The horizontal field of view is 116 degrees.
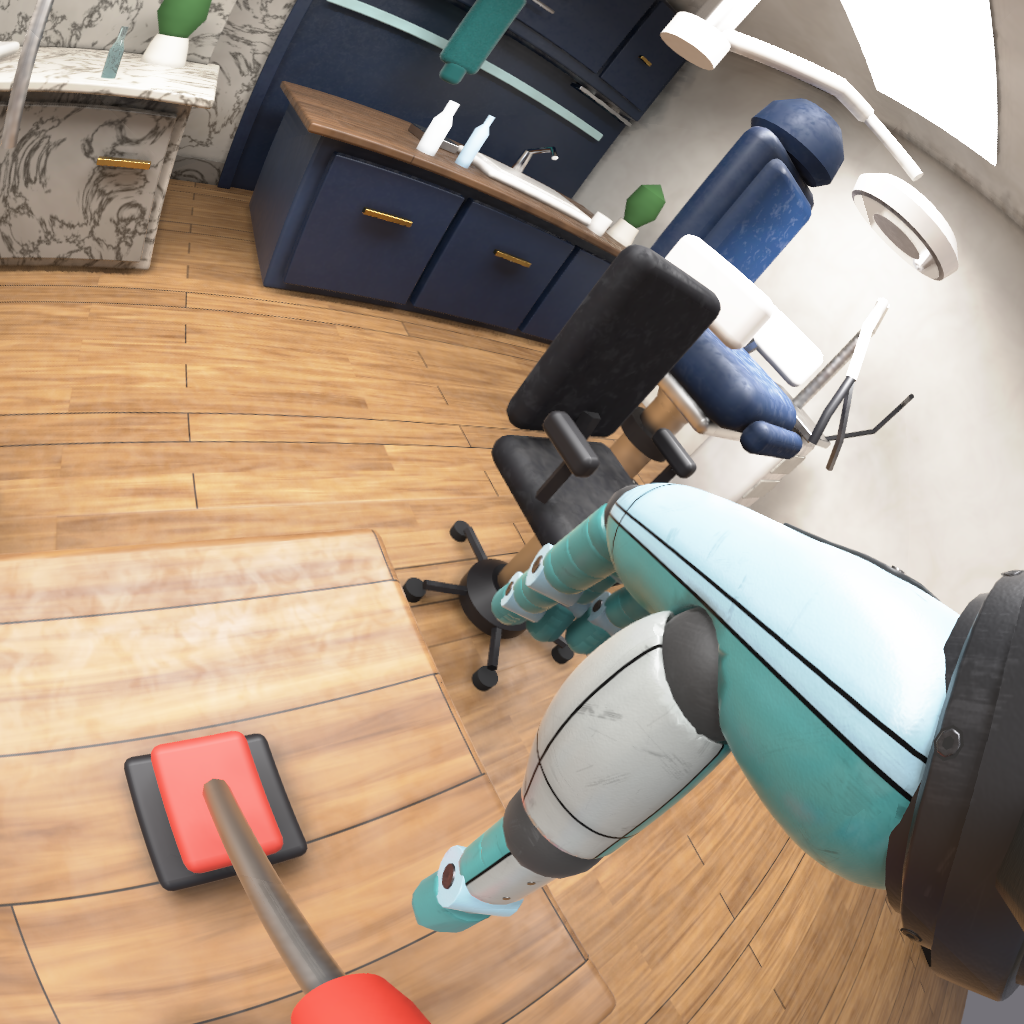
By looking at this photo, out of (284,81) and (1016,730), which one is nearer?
(1016,730)

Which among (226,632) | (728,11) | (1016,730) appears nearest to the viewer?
(1016,730)

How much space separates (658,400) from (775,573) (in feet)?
7.112

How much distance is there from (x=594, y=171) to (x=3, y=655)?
5173mm

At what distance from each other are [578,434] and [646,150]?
4047mm

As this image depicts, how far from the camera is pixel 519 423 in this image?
129.0 centimetres

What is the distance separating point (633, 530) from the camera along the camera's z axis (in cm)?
12.0

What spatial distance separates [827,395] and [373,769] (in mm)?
3382

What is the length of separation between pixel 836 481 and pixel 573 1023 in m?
3.283

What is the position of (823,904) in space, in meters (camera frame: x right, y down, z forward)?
(1.431, 1.804, 1.508)

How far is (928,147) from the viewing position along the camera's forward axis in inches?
73.27

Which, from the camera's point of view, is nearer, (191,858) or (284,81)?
(191,858)

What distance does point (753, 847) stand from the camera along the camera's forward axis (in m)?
1.568

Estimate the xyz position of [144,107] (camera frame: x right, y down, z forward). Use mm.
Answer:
(-1455, -1602, 1154)

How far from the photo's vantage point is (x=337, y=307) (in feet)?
7.863

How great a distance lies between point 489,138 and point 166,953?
4.616 metres

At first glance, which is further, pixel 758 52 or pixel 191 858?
pixel 758 52

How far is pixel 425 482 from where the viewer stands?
1927 mm

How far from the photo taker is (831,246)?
2621 mm

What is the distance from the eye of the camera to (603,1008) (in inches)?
14.21

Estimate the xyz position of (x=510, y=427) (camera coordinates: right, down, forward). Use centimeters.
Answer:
(-0.8, -42.6, 252.6)

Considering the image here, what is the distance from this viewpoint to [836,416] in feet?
9.097

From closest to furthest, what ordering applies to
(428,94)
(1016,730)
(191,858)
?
1. (1016,730)
2. (191,858)
3. (428,94)
